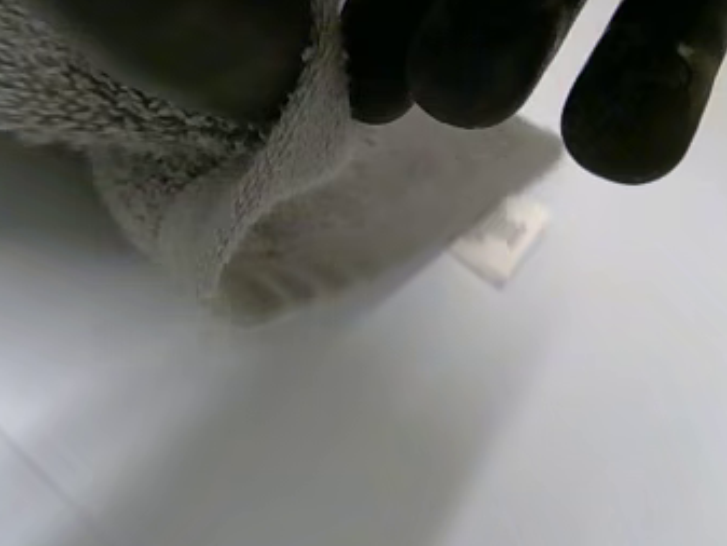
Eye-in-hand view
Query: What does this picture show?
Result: Dark gripper fingers are at the top of the view with a light grey fuzzy cloth that has a small pale tag, above a plain whitish surface.
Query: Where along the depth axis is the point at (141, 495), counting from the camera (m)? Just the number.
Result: 0.203
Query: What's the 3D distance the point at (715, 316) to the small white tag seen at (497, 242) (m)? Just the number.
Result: 0.099
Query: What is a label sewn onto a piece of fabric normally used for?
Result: Showing brand or care information
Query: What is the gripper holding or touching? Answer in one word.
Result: Cloth
